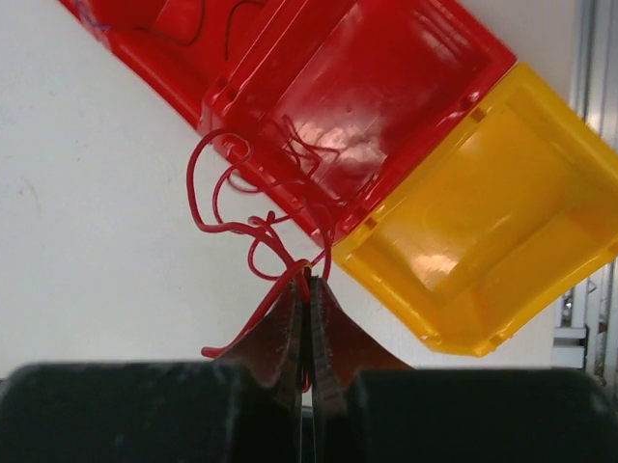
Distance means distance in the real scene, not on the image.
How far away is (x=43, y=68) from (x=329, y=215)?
0.304 metres

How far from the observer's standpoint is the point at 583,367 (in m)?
0.367

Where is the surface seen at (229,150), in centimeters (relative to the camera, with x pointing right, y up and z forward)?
(-6.0, 6.0, 31.3)

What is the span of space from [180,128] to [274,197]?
12.0 centimetres

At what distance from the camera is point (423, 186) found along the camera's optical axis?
328 mm

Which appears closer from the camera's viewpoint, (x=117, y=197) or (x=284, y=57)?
(x=284, y=57)

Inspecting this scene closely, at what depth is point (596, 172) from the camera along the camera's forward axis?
0.245m

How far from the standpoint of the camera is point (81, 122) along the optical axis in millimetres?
393

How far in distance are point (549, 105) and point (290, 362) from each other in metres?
0.220

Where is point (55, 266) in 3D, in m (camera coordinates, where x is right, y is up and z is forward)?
(-0.276, -0.038, 0.451)

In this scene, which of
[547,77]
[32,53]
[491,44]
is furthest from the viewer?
[32,53]

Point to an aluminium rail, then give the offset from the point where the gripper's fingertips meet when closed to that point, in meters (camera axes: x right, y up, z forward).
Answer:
(600, 96), offset (0.220, 0.121, 0.162)

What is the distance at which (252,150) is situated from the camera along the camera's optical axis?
31.8cm

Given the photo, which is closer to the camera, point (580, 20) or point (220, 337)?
point (580, 20)

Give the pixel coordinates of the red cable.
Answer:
[261,232]

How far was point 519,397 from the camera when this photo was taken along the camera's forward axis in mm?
31

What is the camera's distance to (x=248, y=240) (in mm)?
383

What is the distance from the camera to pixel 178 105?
1.049 feet

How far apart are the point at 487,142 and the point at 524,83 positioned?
8.5 cm
